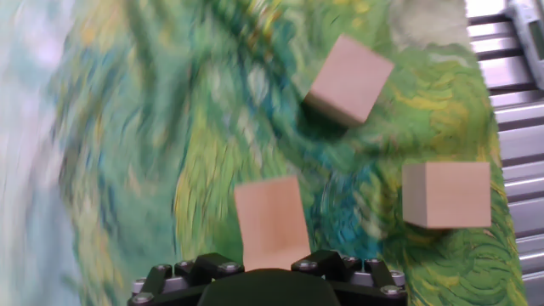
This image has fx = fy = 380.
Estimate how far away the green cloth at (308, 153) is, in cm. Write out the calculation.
Physical span ≈ 44.7 cm
Endpoints: (65, 153), (499, 153)
Apparent span = 499 − 65 = 434 px
Distance = focal length × physical span / apparent span = 380 × 44.7 / 434 = 39.1 cm
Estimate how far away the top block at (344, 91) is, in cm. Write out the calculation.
Physical span ≈ 7.2 cm
Endpoints: (330, 117), (368, 48)
Apparent span = √((368 − 330)² + (117 − 48)²) = 79 px
Distance = focal length × physical span / apparent span = 380 × 7.2 / 79 = 34.6 cm
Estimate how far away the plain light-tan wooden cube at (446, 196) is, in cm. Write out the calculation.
Physical span ≈ 5.9 cm
Endpoints: (446, 162), (446, 228)
Apparent span = 228 − 162 = 66 px
Distance = focal length × physical span / apparent span = 380 × 5.9 / 66 = 34.0 cm
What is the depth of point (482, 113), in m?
0.40
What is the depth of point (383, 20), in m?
0.41
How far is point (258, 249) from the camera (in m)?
0.34
